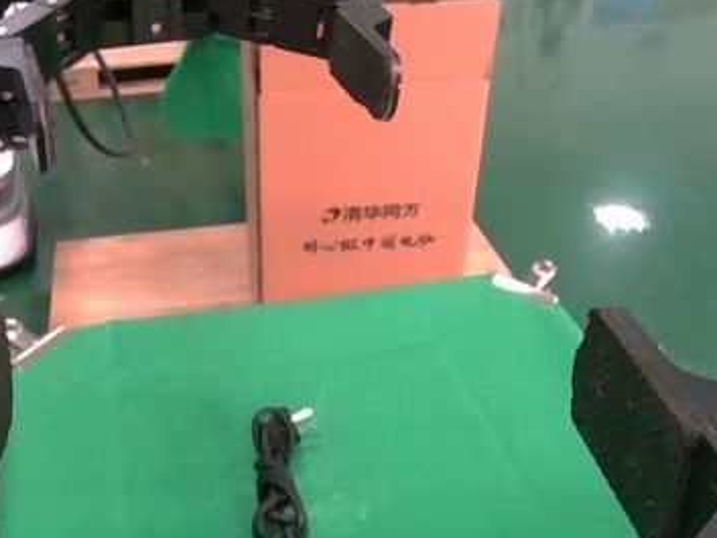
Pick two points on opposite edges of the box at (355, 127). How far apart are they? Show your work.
Real size ≈ 42.0 cm
Edges: (248, 132), (484, 122)
Apparent size = √((484 − 248)² + (132 − 122)²) = 236 px
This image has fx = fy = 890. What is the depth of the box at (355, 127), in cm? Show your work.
Distance from the camera = focal length × real size ÷ apparent size = 890 × 42.0 ÷ 236 = 158.4 cm
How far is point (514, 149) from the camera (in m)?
2.667
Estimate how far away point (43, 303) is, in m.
2.199
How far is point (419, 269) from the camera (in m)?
1.708
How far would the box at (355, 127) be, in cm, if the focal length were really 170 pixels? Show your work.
Distance from the camera = focal length × real size ÷ apparent size = 170 × 42.0 ÷ 236 = 30.3 cm
